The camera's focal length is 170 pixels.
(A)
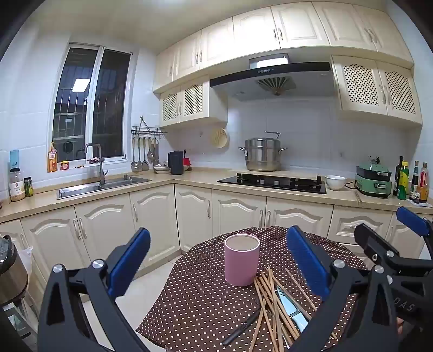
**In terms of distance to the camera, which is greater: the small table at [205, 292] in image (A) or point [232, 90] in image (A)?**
point [232, 90] in image (A)

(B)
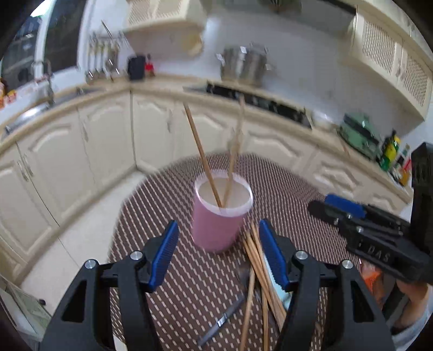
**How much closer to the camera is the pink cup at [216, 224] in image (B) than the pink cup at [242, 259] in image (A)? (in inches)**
4 in

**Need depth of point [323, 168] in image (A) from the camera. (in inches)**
45 in

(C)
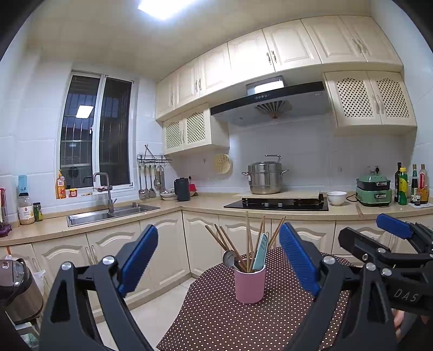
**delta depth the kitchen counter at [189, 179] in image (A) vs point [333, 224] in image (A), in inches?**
23 in

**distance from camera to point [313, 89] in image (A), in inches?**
39 in

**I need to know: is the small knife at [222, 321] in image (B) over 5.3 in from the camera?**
yes

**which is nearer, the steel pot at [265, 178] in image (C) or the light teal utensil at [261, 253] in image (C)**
the light teal utensil

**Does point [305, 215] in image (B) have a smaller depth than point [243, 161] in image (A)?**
yes

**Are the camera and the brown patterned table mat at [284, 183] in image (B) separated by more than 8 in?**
yes

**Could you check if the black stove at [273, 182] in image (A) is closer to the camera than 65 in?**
yes

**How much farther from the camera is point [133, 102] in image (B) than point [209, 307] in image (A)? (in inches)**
28 in

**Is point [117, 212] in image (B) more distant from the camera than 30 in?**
yes

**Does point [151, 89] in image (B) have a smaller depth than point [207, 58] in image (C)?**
yes

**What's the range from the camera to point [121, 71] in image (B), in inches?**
47 in

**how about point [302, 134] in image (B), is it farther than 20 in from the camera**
yes

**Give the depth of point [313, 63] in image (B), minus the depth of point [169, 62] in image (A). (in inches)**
-25 in

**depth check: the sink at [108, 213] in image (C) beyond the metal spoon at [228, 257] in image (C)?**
yes

